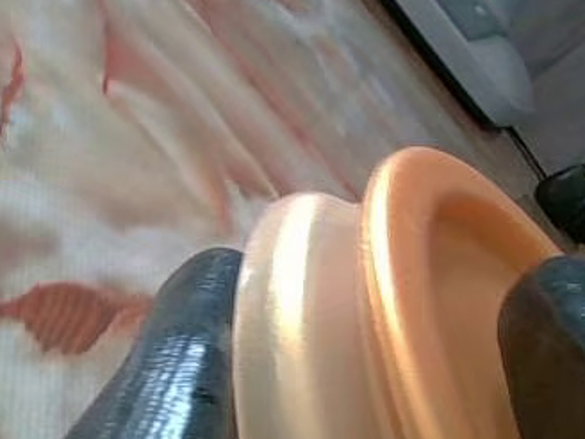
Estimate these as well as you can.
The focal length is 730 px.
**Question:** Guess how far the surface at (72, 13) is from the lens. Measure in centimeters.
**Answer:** 21.9 cm.

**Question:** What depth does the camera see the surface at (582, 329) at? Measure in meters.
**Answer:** The surface at (582, 329) sits about 0.078 m away.

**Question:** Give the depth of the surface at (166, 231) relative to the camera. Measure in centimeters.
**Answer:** Close to 18.9 cm.

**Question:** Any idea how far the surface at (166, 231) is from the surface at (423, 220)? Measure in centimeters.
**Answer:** It's about 9.3 cm.

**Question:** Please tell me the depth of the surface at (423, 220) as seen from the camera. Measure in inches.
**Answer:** Its depth is about 4.4 in.

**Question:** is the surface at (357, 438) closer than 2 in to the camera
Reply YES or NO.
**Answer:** NO

